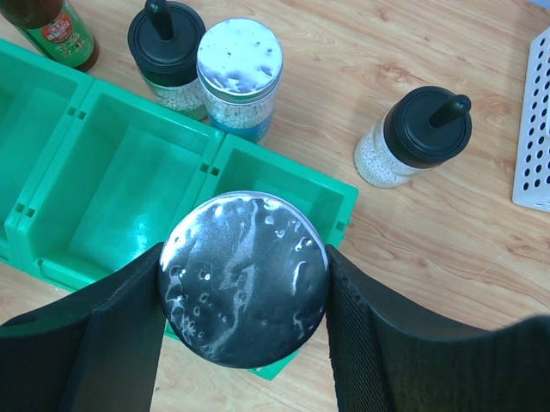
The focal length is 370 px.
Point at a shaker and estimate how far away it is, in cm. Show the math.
Pixel: (419, 136)
Endpoints: (395, 103), (432, 169)
Size in pixels = sqrt((432 - 395)**2 + (169 - 103)**2) = 76 px
True size ~ 5.9 cm
Depth = focal length * true size / size in pixels = 370 * 5.9 / 76 = 28.7 cm
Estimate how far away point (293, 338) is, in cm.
11.8
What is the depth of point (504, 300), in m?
0.376
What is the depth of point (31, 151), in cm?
37.6
